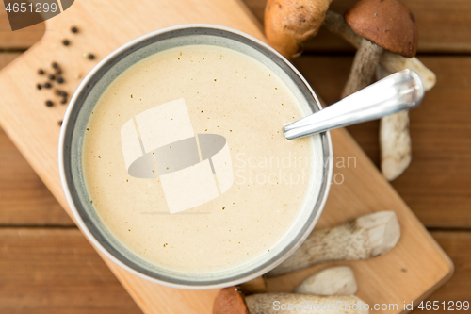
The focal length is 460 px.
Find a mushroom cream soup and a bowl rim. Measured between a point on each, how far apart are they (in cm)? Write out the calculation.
Mushroom cream soup: pixel (198, 158), depth ~ 28.1 cm
Bowl rim: pixel (134, 271), depth ~ 27.3 cm
Offset across the image ~ 7.7 cm
Depth offset = 28.1 - 27.3 = 0.8 cm
Total distance = sqrt(offset across the image**2 + depth offset**2) = sqrt(7.7**2 + 0.8**2) = 7.7 cm
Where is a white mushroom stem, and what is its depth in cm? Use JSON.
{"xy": [345, 242], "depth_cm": 34.3}
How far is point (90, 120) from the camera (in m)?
0.280
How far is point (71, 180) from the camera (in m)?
0.273
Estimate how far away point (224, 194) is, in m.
0.281
